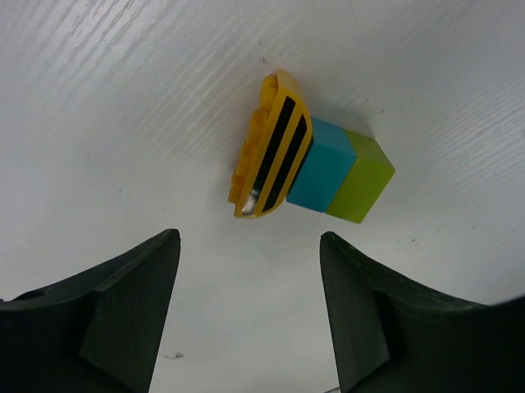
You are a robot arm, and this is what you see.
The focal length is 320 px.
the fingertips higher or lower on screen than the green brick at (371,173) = Lower
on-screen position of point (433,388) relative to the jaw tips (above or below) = Below
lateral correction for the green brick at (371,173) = Right
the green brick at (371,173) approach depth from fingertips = 15 mm
